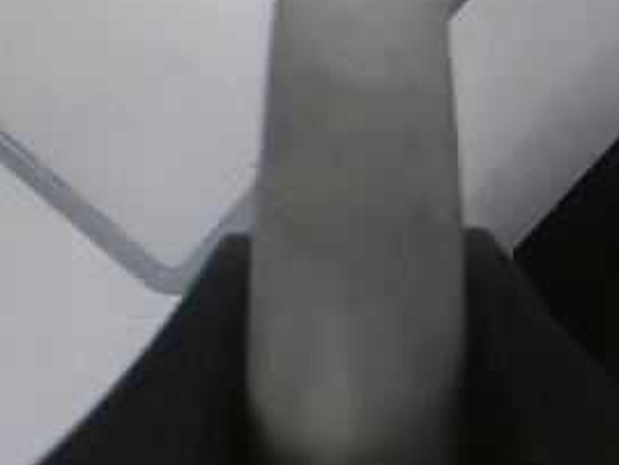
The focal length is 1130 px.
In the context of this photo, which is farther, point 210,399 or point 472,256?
point 472,256

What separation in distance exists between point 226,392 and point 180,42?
8.77 inches

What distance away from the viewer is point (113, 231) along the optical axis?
32.1cm

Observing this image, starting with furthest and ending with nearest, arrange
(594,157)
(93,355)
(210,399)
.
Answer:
(93,355), (594,157), (210,399)

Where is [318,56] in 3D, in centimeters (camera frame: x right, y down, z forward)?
(0.1, -1.5, 9.5)

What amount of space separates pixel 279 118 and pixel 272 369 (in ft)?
0.069

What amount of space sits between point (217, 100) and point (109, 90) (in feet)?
0.099

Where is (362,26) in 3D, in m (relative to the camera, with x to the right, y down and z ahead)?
(0.004, -0.018, 0.095)

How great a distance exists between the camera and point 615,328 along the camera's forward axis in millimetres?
254

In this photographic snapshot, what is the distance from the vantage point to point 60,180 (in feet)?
1.048

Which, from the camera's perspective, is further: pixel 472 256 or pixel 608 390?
pixel 472 256

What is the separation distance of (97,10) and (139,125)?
0.033 metres

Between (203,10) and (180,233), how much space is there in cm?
6.3

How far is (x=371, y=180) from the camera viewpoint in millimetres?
92

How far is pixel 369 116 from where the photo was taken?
0.306 feet

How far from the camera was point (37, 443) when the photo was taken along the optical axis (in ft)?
1.156

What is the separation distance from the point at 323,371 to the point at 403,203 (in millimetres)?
15

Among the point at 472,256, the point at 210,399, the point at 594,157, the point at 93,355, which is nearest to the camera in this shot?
the point at 210,399

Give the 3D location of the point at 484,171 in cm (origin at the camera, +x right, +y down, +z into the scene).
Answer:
(4.7, -1.6, 30.4)

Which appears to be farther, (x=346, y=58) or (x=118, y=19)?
(x=118, y=19)

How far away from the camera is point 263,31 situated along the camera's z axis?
297mm

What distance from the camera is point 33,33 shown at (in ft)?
1.009

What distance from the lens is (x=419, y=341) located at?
0.091 meters
